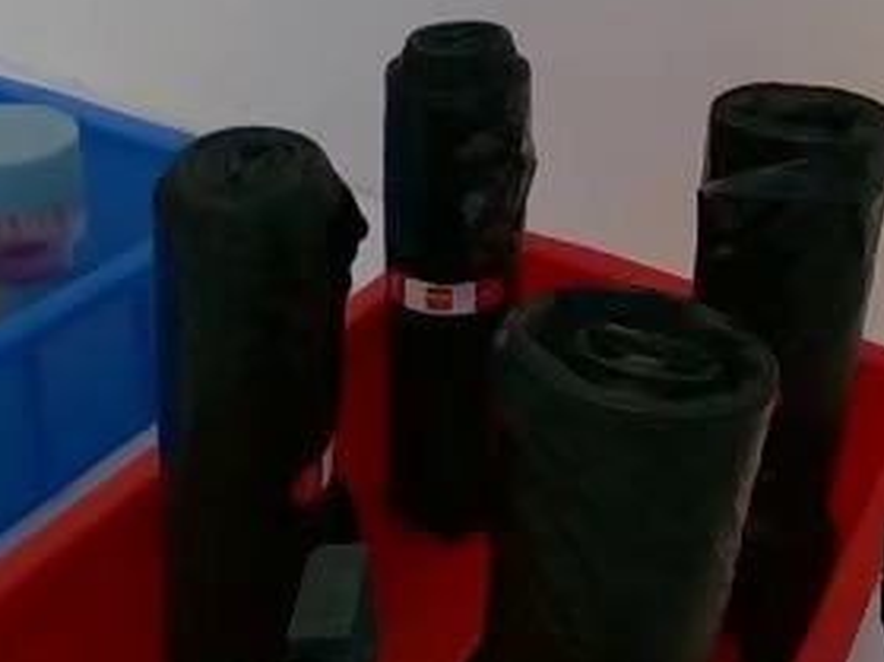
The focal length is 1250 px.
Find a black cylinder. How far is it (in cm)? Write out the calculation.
Position in the image: (258, 223)
Endpoints: (163, 411), (334, 411)
Apparent span = 334 - 163 = 171 px
Actual span ≈ 3.6 cm
Distance from the camera = focal length * actual span / apparent span = 1250 * 3.6 / 171 = 26.3 cm
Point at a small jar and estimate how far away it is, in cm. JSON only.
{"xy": [4, 159], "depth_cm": 42.0}
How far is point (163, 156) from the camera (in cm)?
47.8
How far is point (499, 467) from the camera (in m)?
0.22
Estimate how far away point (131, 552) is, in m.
0.30
